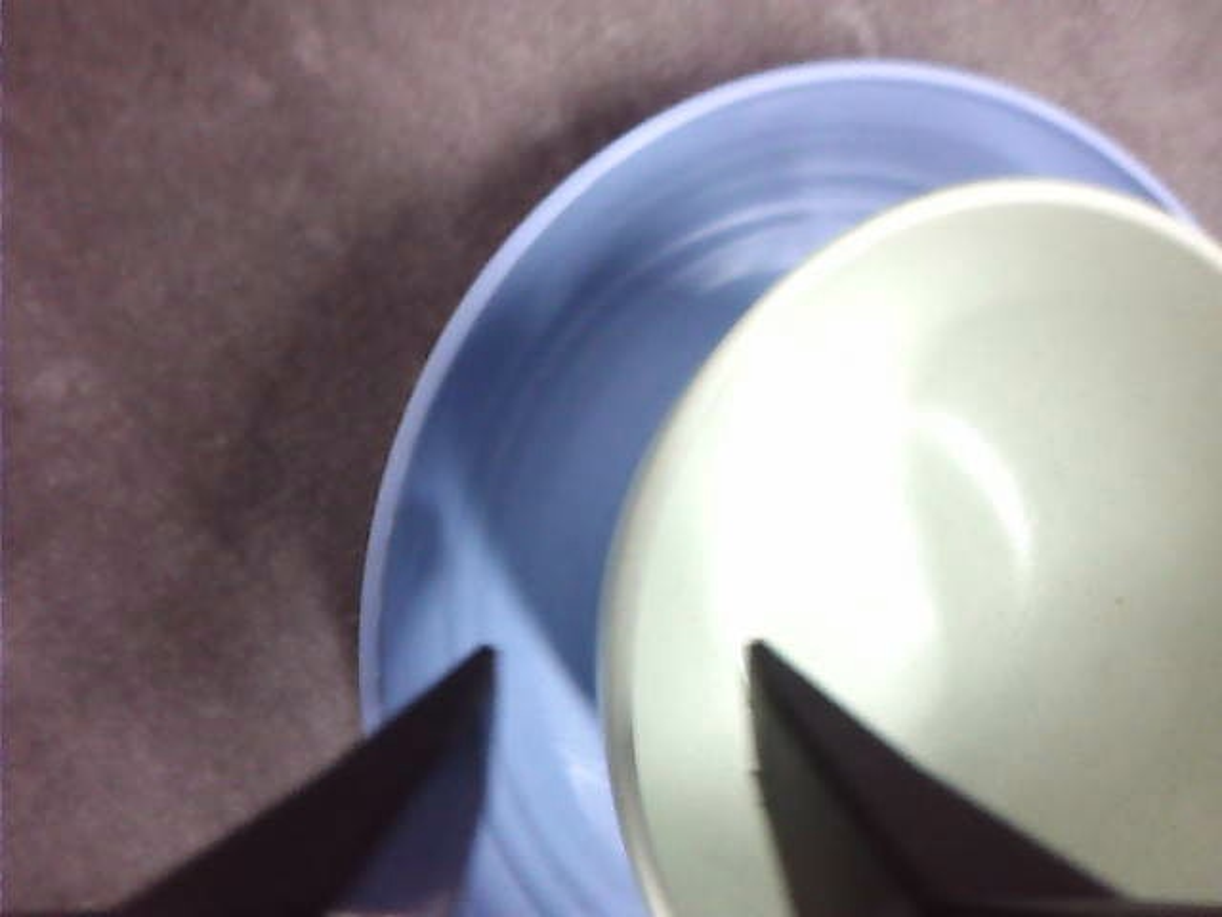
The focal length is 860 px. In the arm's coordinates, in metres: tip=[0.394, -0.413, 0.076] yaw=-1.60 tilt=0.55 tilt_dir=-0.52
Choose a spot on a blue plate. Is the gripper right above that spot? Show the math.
Blue plate: pixel (562, 362)
Going straight down, the gripper lands at: (574, 645)
Error right in the picture ~ -0.004 m
Error up in the picture ~ 0.050 m
Picture right, in the arm's axes = (cos(yaw), sin(yaw)) = (cos(-1.60), sin(-1.60)) = (-0.029, -1.000)
Picture up, in the arm's axes = (-sin(yaw), cos(yaw)) = (1.000, -0.029)
Move = error right * picture right + error up * picture up = -0.004 * (-0.029, -1.000) + 0.050 * (1.000, -0.029) = (0.050, 0.003) m
New position = tip + move = (0.394, -0.413) + (0.050, 0.003) = (0.444, -0.410) m
Length of the move = sqrt(0.050**2 + 0.003**2) = 0.050 m
Lined up (within 0.02 m)? 0.050 >= 0.02, so no
